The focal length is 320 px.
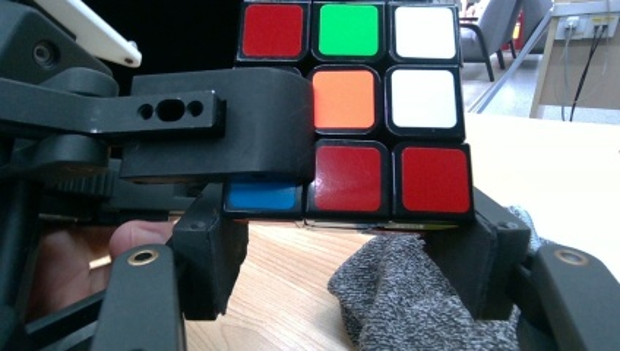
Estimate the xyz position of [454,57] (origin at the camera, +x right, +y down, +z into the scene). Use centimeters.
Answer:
(3.4, -2.8, 7.5)

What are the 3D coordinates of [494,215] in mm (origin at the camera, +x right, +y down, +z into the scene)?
(43, 9, 73)

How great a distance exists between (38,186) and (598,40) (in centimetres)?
165.2

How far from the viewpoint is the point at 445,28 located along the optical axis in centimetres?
7.5

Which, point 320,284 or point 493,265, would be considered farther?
point 320,284

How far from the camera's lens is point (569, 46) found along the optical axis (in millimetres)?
1224

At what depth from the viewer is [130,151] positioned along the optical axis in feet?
0.205

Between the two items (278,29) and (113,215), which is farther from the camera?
(113,215)

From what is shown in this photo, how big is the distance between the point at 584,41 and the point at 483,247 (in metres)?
1.591

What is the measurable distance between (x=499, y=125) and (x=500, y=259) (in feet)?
1.467

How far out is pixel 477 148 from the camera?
0.392 m

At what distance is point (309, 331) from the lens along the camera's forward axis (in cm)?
20.2

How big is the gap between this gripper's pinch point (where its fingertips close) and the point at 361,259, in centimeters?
9.8

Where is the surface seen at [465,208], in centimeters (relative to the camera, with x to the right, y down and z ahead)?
(3.4, 0.7, 6.9)

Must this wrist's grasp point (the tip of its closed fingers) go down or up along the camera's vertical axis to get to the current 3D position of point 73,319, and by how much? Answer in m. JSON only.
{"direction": "down", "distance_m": 0.021}

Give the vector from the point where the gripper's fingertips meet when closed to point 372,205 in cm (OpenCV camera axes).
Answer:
(0.4, 0.0, -4.6)

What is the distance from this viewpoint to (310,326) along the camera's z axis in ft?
0.671

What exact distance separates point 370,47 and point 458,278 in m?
0.062

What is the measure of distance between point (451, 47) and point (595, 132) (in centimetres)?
44.9

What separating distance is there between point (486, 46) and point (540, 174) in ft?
10.021

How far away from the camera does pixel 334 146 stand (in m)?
0.069

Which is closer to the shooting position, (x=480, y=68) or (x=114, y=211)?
(x=114, y=211)

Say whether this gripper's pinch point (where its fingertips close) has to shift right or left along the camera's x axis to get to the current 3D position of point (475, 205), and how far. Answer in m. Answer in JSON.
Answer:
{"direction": "right", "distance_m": 0.032}

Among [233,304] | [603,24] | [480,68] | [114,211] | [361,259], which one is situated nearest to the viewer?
[114,211]

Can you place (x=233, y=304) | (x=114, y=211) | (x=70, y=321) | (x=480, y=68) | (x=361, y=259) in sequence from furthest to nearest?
1. (x=480, y=68)
2. (x=233, y=304)
3. (x=361, y=259)
4. (x=114, y=211)
5. (x=70, y=321)

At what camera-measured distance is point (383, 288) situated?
156mm

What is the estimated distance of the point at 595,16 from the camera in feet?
3.764
